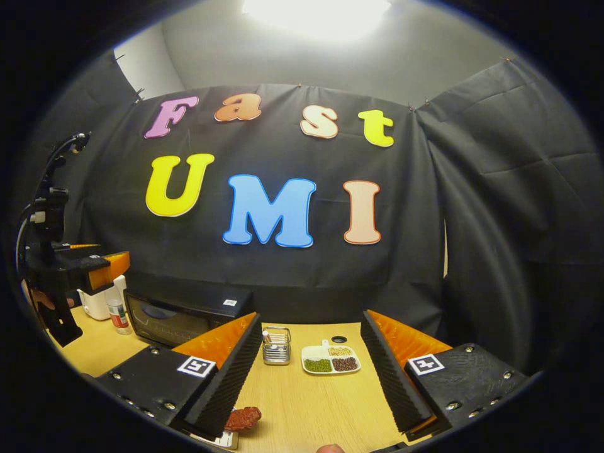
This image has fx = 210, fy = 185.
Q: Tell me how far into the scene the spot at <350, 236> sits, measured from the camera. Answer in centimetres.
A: approx. 77.8cm
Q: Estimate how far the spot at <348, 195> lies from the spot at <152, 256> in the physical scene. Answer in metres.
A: approx. 0.886m
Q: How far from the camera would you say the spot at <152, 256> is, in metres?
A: approx. 0.685m
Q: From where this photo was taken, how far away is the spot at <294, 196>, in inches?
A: approx. 30.4in
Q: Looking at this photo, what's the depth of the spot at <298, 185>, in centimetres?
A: approx. 78.1cm
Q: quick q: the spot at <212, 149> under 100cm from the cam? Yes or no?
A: yes
